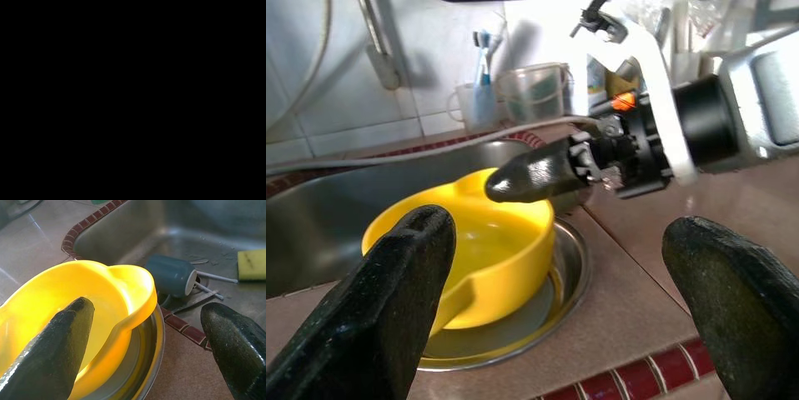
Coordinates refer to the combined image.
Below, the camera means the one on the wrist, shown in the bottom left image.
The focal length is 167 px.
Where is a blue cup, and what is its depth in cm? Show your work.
Location: (172, 276)
Edge pixels: (164, 293), (174, 258)
Size in pixels = √((174 - 164)² + (293 - 258)²) = 36 px
Actual size ≈ 7.5 cm
Depth = focal length × actual size / size in pixels = 167 × 7.5 / 36 = 34.8 cm
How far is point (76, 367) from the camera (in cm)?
7.4
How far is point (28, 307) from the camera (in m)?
0.151
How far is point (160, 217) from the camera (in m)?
0.461
